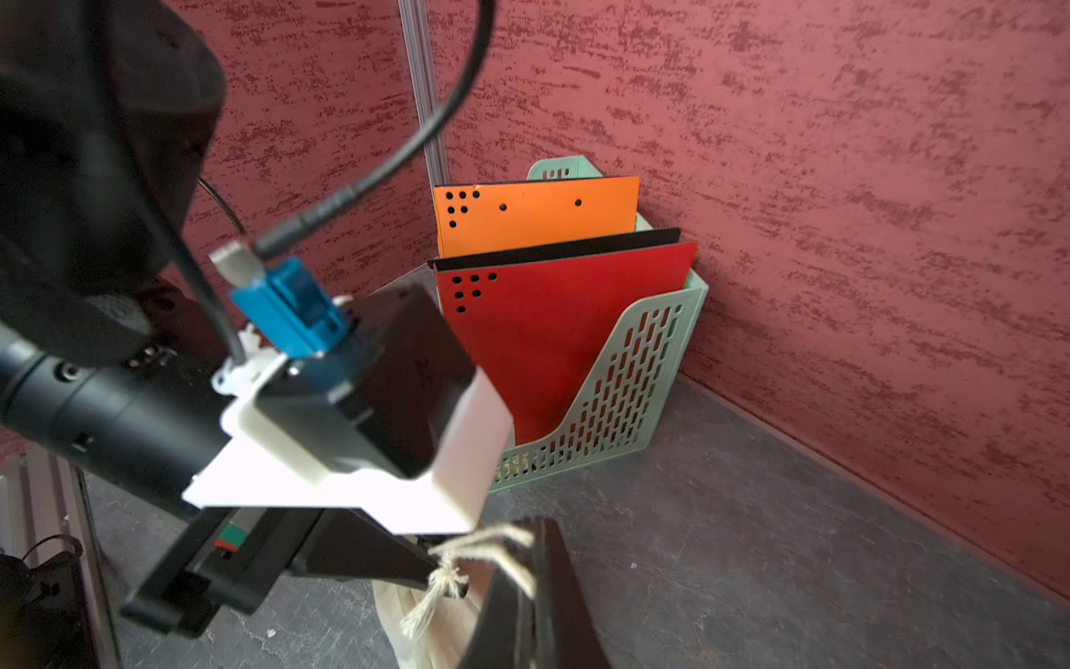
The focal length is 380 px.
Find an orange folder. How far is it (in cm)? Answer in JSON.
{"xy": [496, 217], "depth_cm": 43.0}
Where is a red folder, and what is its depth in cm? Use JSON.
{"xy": [533, 316], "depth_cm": 35.0}
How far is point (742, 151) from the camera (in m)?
0.431
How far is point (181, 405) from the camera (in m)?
0.115
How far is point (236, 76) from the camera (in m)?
0.530
